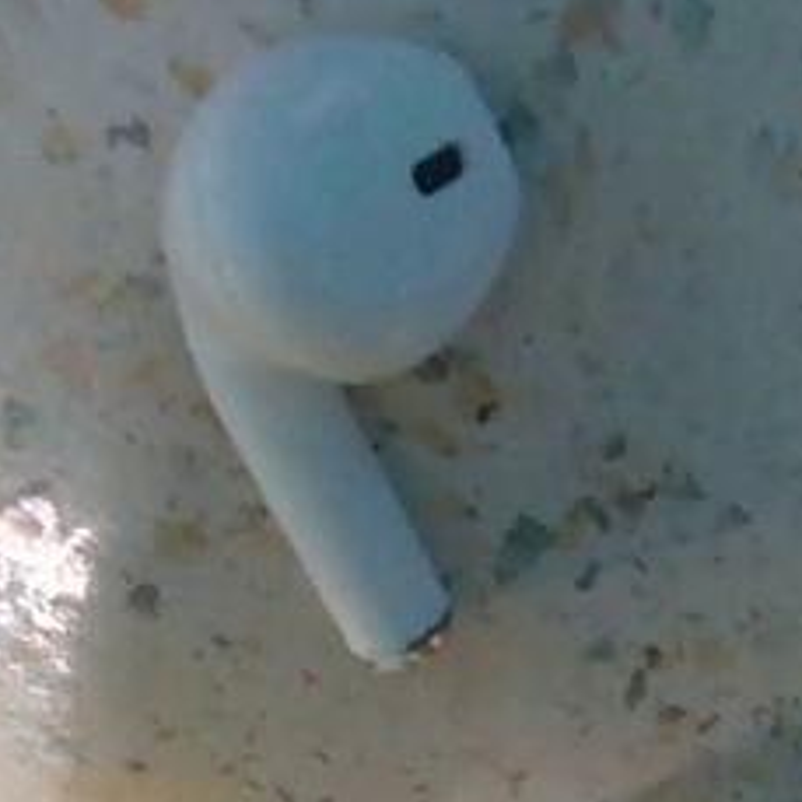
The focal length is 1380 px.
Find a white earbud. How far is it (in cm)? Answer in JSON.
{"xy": [344, 187], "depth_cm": 5.9}
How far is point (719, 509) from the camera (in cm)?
7.7
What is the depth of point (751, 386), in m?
0.074
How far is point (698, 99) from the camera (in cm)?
6.8
